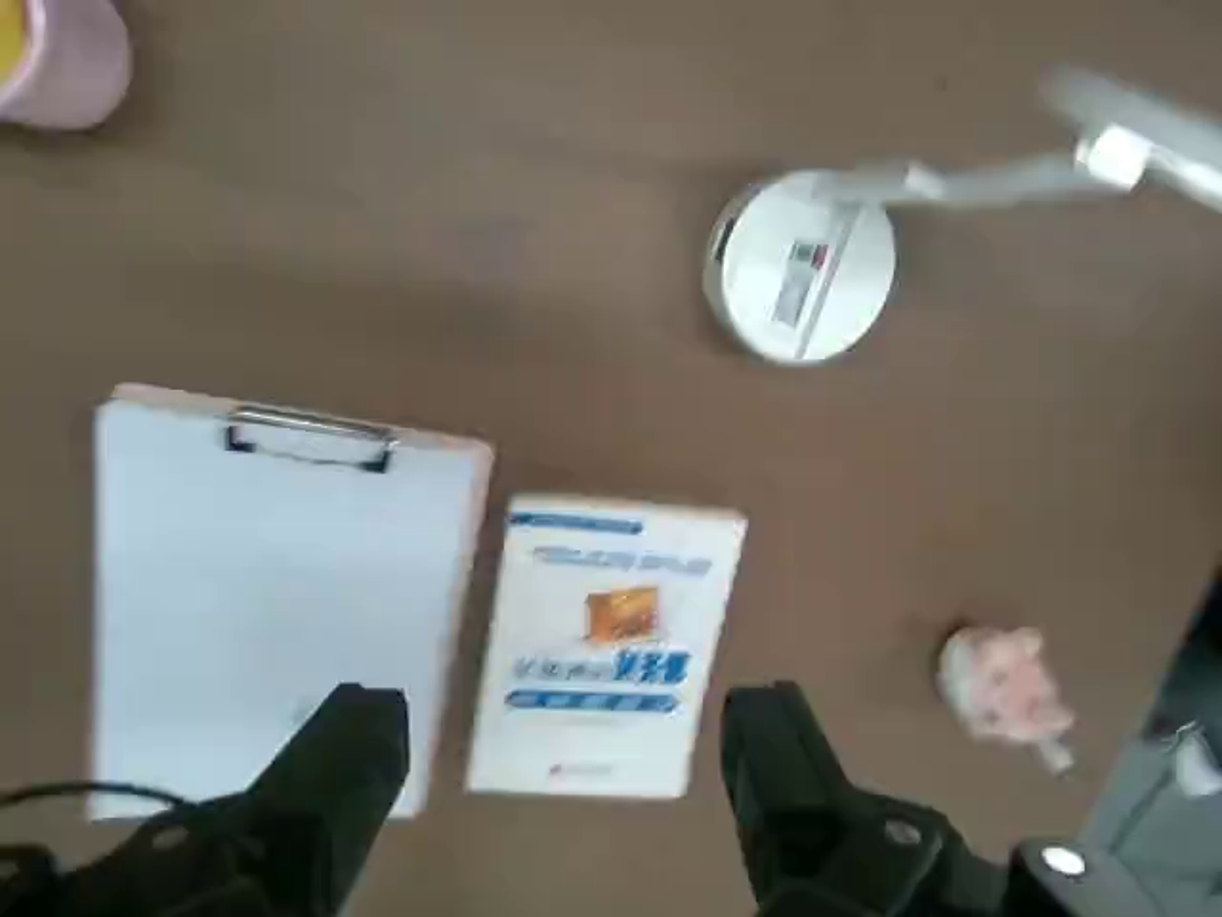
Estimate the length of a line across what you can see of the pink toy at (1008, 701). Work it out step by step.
Actual size: about 7.9 cm
Edges: (960, 720), (1055, 683)
Apparent size = sqrt((1055 - 960)^2 + (720 - 683)^2) = 102 px
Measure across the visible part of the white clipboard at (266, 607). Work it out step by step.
Actual size: about 22.4 cm
Edges: (96, 580), (452, 638)
Apparent size = sqrt((452 - 96)^2 + (638 - 580)^2) = 361 px
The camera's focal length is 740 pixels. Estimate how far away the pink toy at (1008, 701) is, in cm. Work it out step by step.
Distance = focal length * actual size / apparent size = 740 * 7.9 / 102 = 57.3 cm
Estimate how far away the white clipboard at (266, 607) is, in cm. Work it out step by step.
Distance = focal length * actual size / apparent size = 740 * 22.4 / 361 = 45.9 cm
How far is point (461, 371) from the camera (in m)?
0.468
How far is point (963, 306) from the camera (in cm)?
53.3
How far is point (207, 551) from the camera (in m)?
0.463
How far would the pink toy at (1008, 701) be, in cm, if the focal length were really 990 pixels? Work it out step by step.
Distance = focal length * actual size / apparent size = 990 * 7.9 / 102 = 76.7 cm
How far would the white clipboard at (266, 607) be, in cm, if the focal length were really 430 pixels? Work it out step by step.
Distance = focal length * actual size / apparent size = 430 * 22.4 / 361 = 26.7 cm
